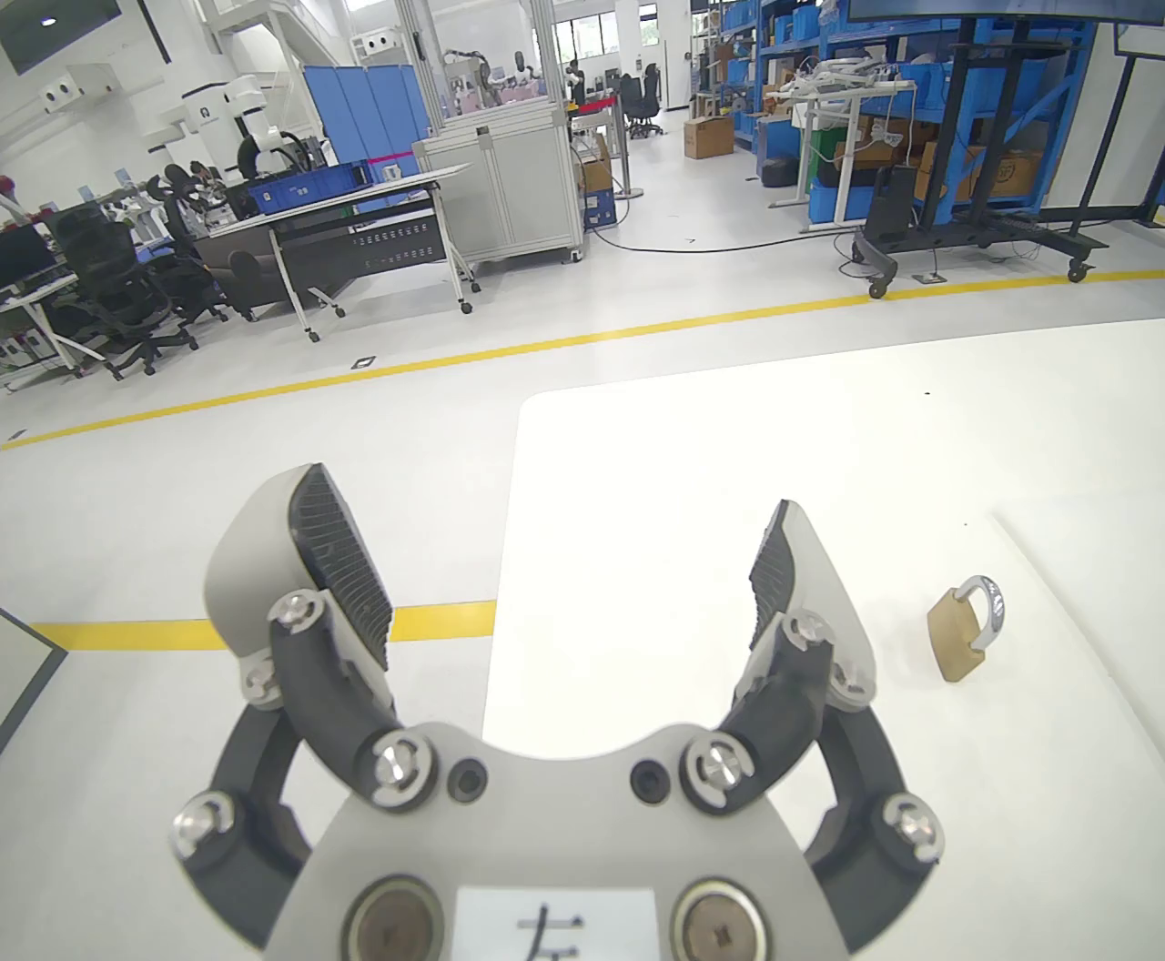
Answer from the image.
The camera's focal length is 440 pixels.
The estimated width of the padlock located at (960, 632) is 3.7 cm.
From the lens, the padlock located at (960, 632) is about 23.2 cm away.
